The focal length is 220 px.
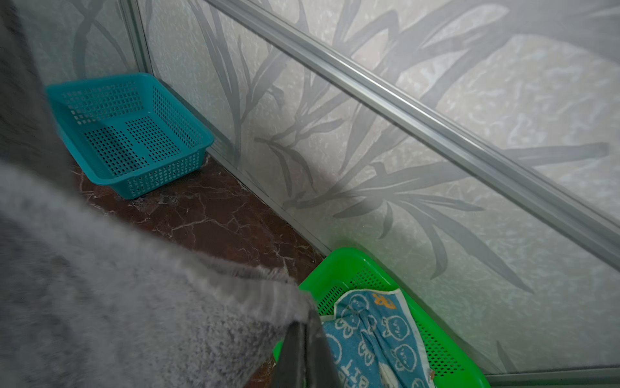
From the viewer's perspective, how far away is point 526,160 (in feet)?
0.920

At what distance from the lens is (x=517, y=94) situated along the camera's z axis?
0.841ft

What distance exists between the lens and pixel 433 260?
43.7 centimetres

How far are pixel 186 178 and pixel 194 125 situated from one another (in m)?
0.137

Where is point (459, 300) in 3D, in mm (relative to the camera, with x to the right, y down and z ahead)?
(321, 199, 444)

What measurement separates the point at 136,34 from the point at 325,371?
87.5 cm

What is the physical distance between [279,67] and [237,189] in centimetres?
32.5

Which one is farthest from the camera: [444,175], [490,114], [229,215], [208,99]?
[208,99]

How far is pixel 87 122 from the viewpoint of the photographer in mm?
607

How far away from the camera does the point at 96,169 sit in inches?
19.03

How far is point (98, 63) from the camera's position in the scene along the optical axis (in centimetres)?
61.4

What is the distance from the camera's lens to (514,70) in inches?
9.78

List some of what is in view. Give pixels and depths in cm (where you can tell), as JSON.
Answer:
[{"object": "green basket", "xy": [436, 336], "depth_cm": 42.9}, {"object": "grey towel", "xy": [117, 302]}, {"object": "empty teal basket", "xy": [134, 134], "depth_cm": 64.1}]

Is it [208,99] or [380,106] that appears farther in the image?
[208,99]

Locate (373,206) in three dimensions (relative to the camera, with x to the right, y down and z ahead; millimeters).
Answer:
(150, 21, 460)

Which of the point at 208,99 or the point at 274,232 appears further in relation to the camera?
the point at 208,99

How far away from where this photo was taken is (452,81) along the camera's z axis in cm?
28.5

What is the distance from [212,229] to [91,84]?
49.0 centimetres
